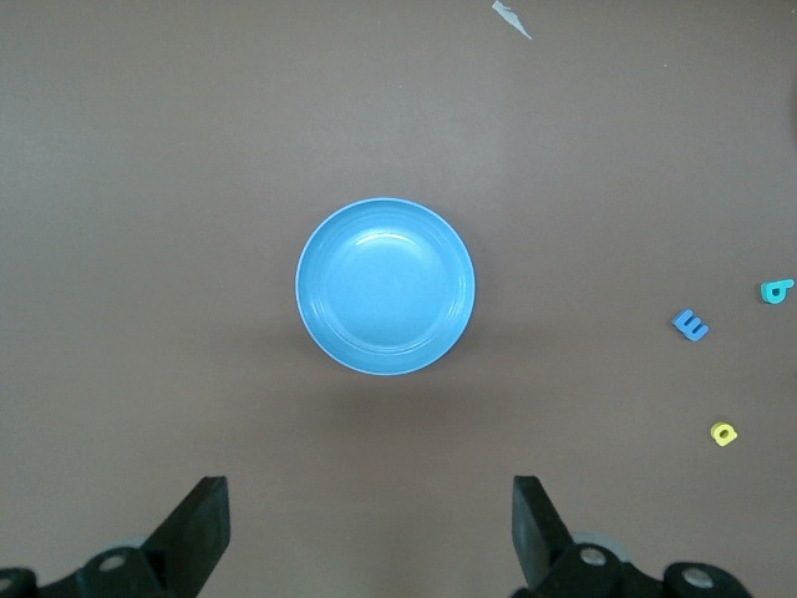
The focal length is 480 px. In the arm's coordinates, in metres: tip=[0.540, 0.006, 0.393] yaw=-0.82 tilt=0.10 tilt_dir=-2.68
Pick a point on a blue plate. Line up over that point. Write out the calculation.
Blue plate: pixel (386, 287)
Where the gripper would land: (403, 295)
Gap right in the picture ≈ -0.018 m
Gap up in the picture ≈ 0.010 m
Picture right, in the arm's axes = (cos(yaw), sin(yaw)) = (cos(-0.82), sin(-0.82)) = (0.682, -0.731)
Picture up, in the arm's axes = (-sin(yaw), cos(yaw)) = (0.731, 0.682)
Move = gap right · picture right + gap up · picture up = -0.018 · (0.682, -0.731) + 0.010 · (0.731, 0.682) = (-0.005, 0.020) m
Goal = tip + move = (0.540, 0.006) + (-0.005, 0.020) = (0.535, 0.026) m
Length of the move = √((-0.005)² + 0.020²) = 0.021 m
Lined up to begin with (within 0.02 m)? 0.021 ≥ 0.02, so no
